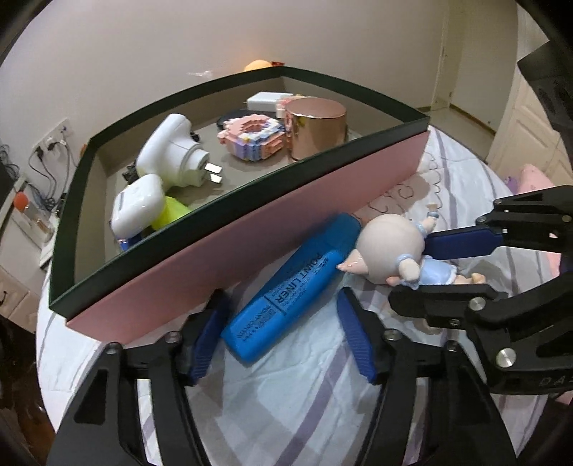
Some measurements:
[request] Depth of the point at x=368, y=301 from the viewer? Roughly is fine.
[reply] About 11cm.
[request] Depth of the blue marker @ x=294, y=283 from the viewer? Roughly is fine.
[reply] About 11cm.
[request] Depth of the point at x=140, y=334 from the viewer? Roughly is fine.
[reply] About 10cm.
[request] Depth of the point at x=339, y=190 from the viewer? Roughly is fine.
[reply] About 12cm.
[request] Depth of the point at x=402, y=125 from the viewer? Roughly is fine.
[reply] About 12cm.
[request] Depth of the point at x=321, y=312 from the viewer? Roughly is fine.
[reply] About 11cm.
